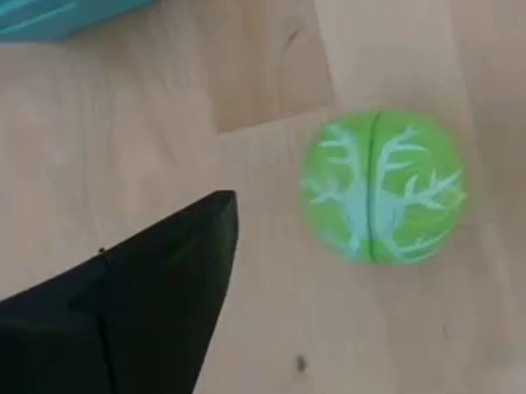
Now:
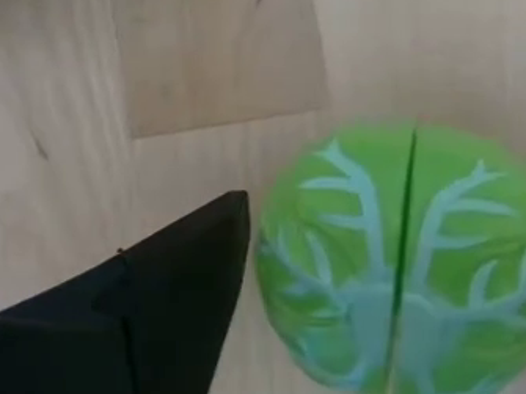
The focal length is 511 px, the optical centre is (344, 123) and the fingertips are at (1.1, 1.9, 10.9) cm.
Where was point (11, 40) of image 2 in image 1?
[140, 80]
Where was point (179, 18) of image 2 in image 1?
[241, 59]
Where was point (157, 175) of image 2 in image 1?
[235, 153]
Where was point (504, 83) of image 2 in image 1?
[440, 77]
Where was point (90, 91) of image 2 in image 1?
[190, 107]
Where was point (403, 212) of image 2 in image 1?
[369, 153]
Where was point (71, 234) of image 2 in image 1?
[184, 193]
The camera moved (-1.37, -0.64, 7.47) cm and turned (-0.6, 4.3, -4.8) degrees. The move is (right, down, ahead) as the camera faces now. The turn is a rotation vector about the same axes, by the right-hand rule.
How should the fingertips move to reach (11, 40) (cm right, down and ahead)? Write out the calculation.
Match in image 1: (140, 80)
Lens distortion: small
Without the rotation = (140, 80) rotated by (0.6, -4.3, 4.8) degrees = (99, 54)
Parallax in x = 99 - 11 = 88 px
Pixels from centre = 99 - 344 = -245 px
Depth = (focal length · move right - pixels from centre · move ahead) / parallax = (511 · (-1.37) - (-245) · 7.47) / 88 = (-700.07 - (-1830.15)) / 88 = 1130.08 / 88 = 12.8 cm
Right of the camera = (x - centre x) · depth / focal length = (11 - 344) · 12.8 / 511 = -8.3 cm
Down from the camera = (y - centre y) · depth / focal length = (40 - 123) · 12.8 / 511 = -2.1 cm
From the fingertips = (right, down, depth) - fingertips = (-8.3, -2.1, 12.8) - (1.1, 1.9, 10.9) = (-9.4, -4.0, 1.9) cm
Between the fingers? no
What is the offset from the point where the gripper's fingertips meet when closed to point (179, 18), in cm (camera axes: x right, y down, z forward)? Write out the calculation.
Match in image 1: (241, 59)
Lens distortion: small
Without the rotation = (241, 59) rotated by (0.6, -4.3, 4.8) degrees = (206, 42)
Parallax in x = 206 - 179 = 27 px
Pixels from centre = 206 - 344 = -138 px
Depth = (focal length · move right - pixels from centre · move ahead) / parallax = (511 · (-1.37) - (-138) · 7.47) / 27 = (-700.07 - (-1030.86)) / 27 = 330.79 / 27 = 12.3 cm
Right of the camera = (x - centre x) · depth / focal length = (179 - 344) · 12.3 / 511 = -4.0 cm
Down from the camera = (y - centre y) · depth / focal length = (18 - 123) · 12.3 / 511 = -2.5 cm
From the fingertips = (right, down, depth) - fingertips = (-4.0, -2.5, 12.3) - (1.1, 1.9, 10.9) = (-5.1, -4.4, 1.4) cm
Between the fingers? no
